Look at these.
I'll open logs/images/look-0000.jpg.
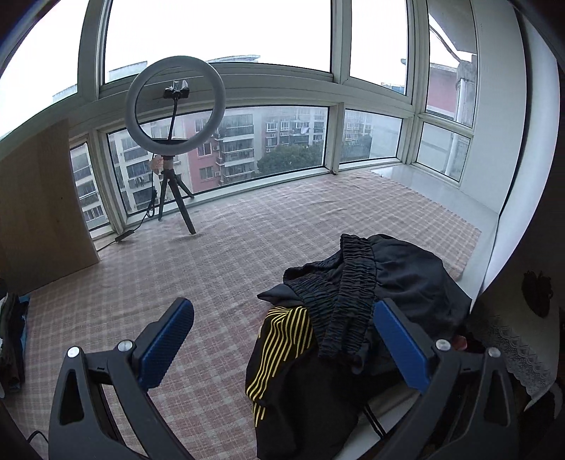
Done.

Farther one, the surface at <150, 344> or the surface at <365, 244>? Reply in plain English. Farther: the surface at <365, 244>
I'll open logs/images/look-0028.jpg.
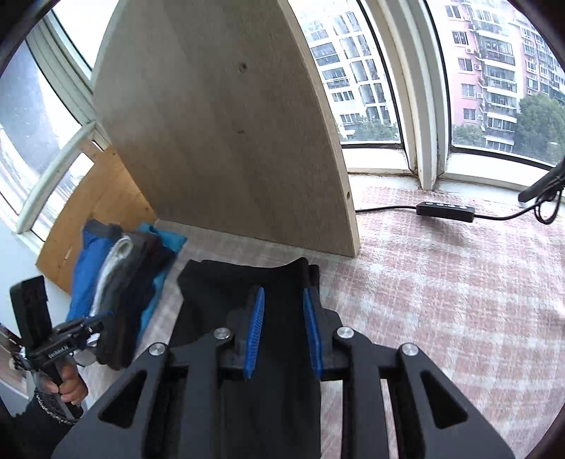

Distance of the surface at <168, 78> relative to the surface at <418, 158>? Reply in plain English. Approximately 0.307 meters.
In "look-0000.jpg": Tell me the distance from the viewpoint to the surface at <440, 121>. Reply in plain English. I'd say 0.954 meters.
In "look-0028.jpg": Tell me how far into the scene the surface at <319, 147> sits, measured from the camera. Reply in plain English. That's 0.158 meters.
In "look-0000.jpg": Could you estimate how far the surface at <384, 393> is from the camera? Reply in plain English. The surface at <384, 393> sits about 0.222 meters away.
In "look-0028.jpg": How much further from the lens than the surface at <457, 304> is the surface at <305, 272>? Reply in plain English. That's about 0.093 meters.
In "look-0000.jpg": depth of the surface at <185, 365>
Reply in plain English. It's 0.279 meters away.
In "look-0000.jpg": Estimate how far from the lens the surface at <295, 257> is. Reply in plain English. About 0.500 meters from the camera.
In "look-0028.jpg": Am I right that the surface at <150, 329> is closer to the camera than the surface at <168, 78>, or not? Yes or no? no
